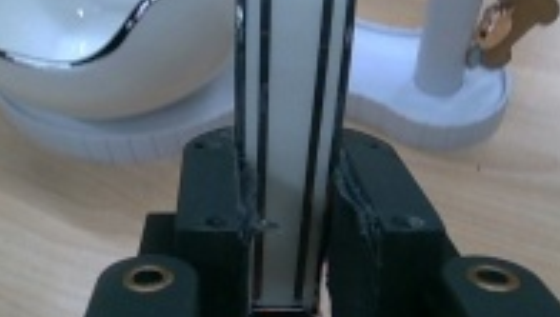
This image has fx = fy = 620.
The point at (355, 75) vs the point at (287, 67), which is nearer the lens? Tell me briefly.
the point at (287, 67)
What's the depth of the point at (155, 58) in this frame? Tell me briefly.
Looks like 20.8 cm.
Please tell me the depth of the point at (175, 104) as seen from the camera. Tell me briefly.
26.2 cm, roughly.
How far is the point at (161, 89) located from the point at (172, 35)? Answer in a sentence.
My estimate is 2.6 cm.
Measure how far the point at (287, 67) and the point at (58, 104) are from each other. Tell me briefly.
Best guess: 16.2 cm.
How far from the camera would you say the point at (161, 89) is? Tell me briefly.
Close to 22.4 cm.
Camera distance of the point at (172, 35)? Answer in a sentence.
The camera is 20.5 cm from the point at (172, 35).
